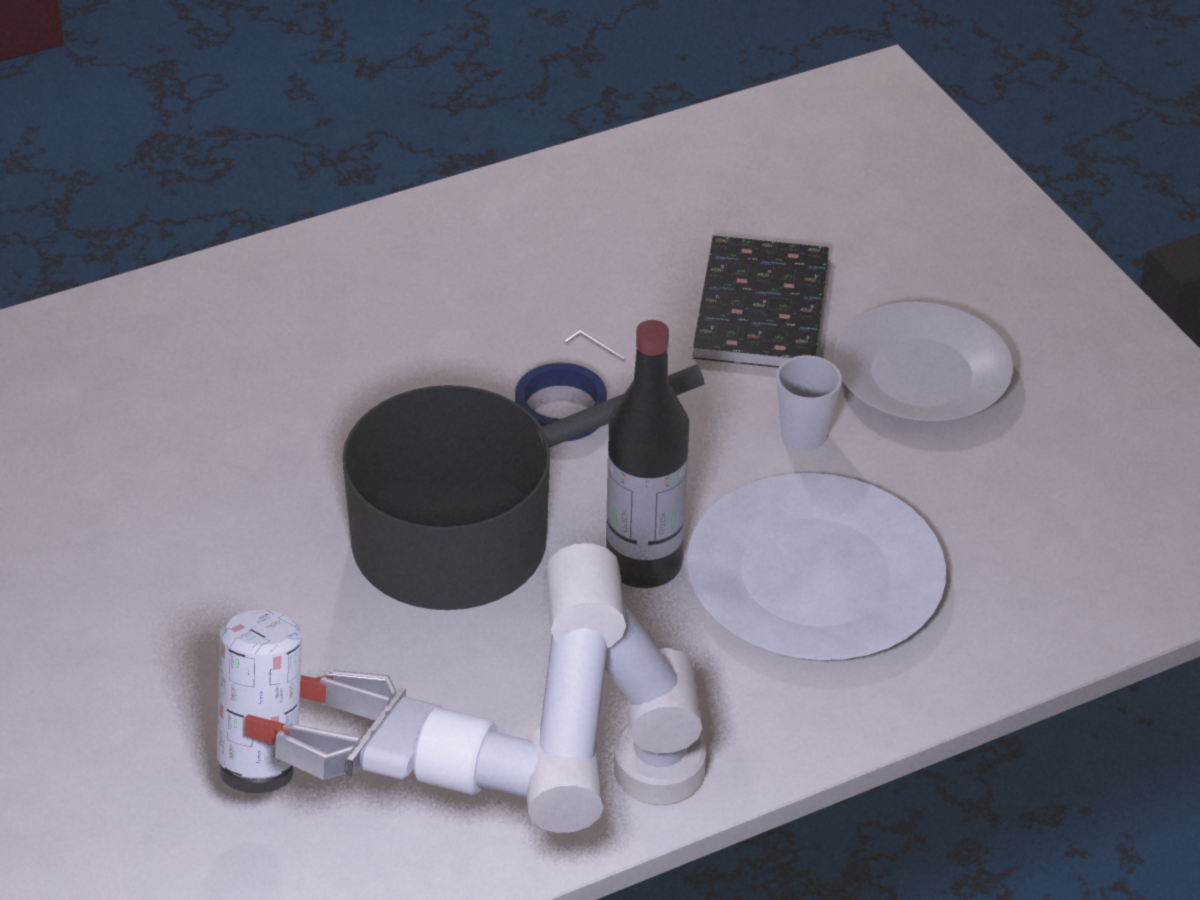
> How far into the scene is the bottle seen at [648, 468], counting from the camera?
Approx. 251 centimetres.
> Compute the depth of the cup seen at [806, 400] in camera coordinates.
Approx. 271 centimetres.
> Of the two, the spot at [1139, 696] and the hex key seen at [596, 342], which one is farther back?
The spot at [1139, 696].
